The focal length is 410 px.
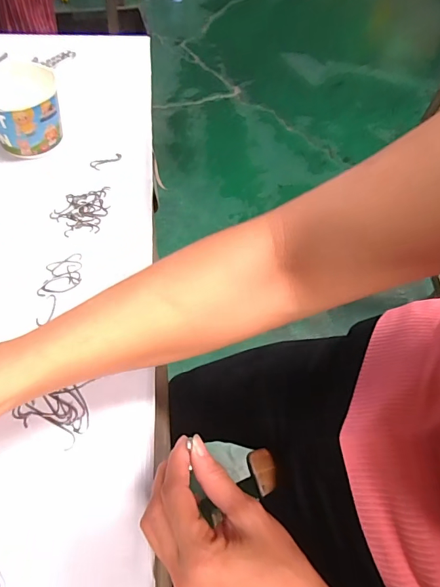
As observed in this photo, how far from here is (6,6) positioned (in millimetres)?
718

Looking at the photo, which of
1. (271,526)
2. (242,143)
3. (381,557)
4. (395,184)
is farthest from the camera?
(242,143)

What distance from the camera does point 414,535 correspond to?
0.934ft

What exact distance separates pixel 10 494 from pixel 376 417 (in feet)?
0.953

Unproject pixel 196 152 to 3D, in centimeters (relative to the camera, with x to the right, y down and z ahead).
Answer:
(-10.6, -58.2, 170.4)

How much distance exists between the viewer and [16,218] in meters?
0.446

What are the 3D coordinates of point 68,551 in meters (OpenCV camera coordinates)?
(-0.110, 0.187, 0.277)

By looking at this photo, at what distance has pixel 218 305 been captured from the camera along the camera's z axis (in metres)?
0.262

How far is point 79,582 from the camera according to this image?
0.268 m

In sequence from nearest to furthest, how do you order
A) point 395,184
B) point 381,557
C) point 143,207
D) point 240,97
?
1. point 395,184
2. point 381,557
3. point 143,207
4. point 240,97

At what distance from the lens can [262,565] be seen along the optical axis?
0.227 metres

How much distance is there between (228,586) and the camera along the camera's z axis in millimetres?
222

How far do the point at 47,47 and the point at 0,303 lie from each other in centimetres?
47.8

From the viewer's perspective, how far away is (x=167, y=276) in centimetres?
25.8

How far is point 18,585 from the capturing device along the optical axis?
262 mm

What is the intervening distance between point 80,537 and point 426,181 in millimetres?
316

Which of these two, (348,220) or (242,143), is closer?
(348,220)

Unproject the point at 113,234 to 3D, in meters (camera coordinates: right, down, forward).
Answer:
(-0.119, -0.065, 0.442)

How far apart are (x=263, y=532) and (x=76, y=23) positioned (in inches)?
70.96

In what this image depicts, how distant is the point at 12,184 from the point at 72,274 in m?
0.162

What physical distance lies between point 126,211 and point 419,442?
0.358 meters

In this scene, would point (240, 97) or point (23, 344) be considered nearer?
point (23, 344)

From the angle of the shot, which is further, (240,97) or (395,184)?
(240,97)
